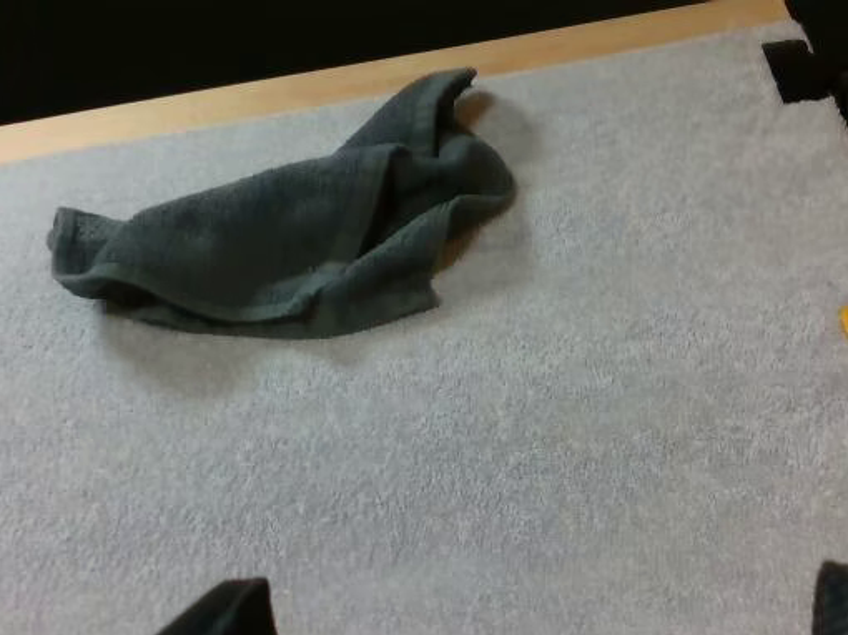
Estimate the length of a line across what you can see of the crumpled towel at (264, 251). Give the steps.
Physical size ≈ 22.1 cm
Endpoints: (105, 309), (504, 165)
Apparent size = √((504 - 105)² + (309 - 165)²) = 424 px
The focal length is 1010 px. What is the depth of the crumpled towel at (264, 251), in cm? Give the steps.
Depth = focal length × physical size / apparent size = 1010 × 22.1 / 424 = 52.6 cm
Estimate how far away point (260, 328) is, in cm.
49.3
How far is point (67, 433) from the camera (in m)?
0.462
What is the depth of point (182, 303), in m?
0.491
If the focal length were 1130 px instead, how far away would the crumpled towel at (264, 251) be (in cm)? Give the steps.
Depth = focal length × physical size / apparent size = 1130 × 22.1 / 424 = 58.9 cm
